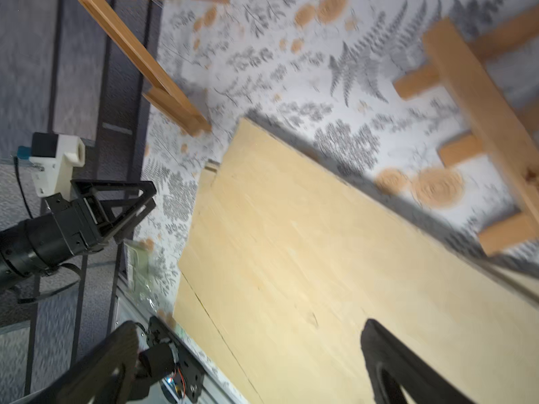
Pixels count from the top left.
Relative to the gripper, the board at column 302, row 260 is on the right.
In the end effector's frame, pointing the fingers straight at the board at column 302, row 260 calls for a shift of 0.069 m to the right and 0.107 m down.
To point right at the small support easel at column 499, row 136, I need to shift 0.187 m to the right and 0.054 m up.
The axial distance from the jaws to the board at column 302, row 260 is 0.174 m.
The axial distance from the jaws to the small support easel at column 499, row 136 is 0.111 m.
